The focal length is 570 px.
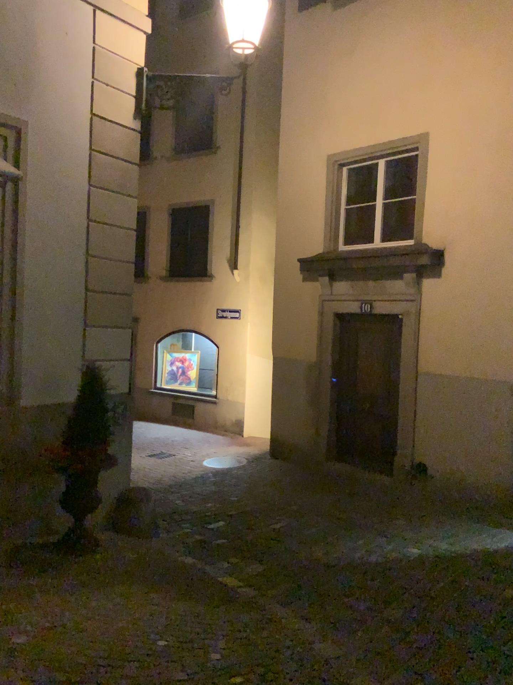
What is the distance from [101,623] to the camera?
3289 millimetres

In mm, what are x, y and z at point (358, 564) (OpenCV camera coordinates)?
(843, 1885, 4680)

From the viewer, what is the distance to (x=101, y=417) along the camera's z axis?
15.1 feet

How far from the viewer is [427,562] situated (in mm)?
4742

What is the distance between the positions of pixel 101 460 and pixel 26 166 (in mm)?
2609

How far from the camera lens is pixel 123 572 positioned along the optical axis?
4.12 metres

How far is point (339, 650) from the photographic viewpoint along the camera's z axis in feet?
10.8

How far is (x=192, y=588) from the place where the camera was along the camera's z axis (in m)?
4.00

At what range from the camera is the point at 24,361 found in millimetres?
4738

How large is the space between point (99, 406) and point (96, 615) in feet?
5.42

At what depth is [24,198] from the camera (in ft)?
15.1

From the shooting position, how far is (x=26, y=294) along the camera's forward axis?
4.70m

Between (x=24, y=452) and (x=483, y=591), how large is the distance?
3.66m

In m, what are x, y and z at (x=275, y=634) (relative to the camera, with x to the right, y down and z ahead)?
(0.12, 1.80, 3.44)

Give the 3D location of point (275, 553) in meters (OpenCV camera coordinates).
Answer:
(0.17, 1.87, 4.86)
